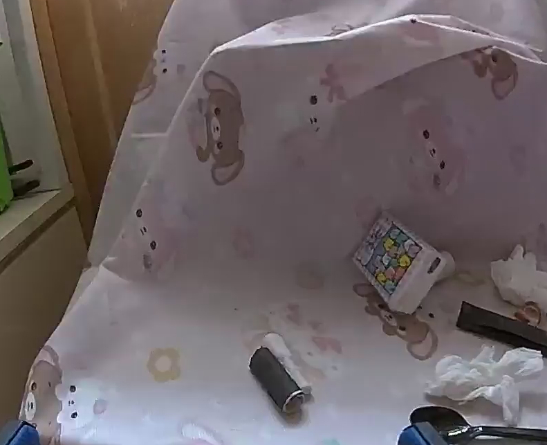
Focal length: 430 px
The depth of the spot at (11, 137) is 585 mm.
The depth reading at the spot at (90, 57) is 696 mm.
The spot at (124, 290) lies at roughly 327 mm from the camera.
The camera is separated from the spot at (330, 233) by 368 mm.
